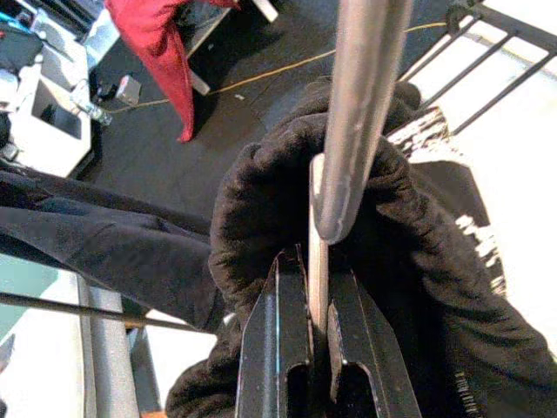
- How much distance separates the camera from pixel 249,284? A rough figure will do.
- Close to 10 cm.
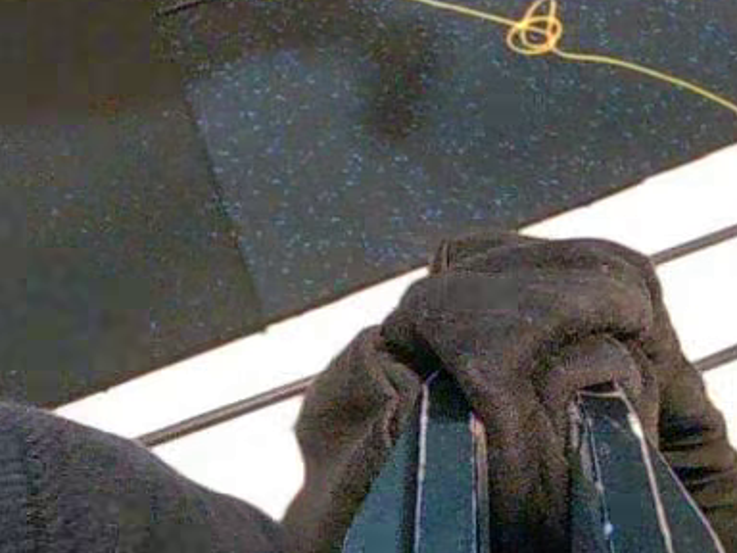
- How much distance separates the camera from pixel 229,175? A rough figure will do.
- Close to 90 cm.
